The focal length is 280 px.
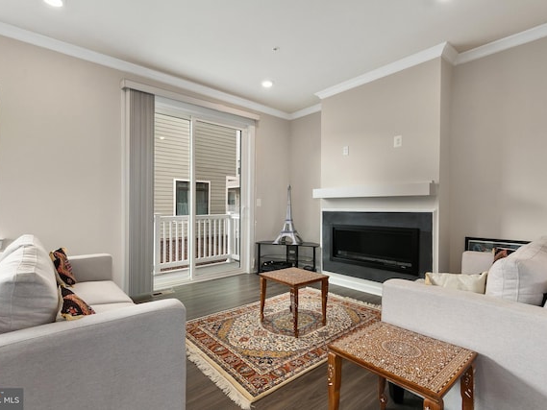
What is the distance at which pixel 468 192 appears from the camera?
10.9ft

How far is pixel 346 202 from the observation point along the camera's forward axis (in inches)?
159

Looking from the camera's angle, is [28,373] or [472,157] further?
[472,157]

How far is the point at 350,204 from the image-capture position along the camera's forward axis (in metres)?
3.98

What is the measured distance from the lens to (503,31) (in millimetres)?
2899

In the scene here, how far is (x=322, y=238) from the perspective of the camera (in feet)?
14.1

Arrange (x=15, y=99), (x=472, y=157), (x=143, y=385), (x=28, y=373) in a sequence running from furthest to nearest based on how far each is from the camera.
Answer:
1. (x=472, y=157)
2. (x=15, y=99)
3. (x=143, y=385)
4. (x=28, y=373)

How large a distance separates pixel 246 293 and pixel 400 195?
2233 millimetres

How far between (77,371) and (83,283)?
161cm

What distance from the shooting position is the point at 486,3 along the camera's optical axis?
2469 mm

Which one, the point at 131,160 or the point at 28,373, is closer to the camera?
the point at 28,373

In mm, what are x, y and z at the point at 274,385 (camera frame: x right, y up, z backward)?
(4, -1140, -1795)

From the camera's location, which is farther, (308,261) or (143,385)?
(308,261)

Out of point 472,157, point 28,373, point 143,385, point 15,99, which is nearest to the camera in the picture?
point 28,373

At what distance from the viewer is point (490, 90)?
125 inches

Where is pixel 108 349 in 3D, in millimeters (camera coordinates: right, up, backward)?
(-678, -595, -1143)

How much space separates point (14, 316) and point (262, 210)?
13.2 feet

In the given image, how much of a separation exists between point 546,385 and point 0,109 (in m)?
4.35

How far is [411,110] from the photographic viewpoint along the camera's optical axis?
3421 mm

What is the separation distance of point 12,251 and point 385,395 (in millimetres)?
2368

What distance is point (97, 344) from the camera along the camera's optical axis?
112 cm

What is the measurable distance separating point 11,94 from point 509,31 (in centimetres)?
495

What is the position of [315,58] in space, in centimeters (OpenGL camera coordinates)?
(49, 172, -335)
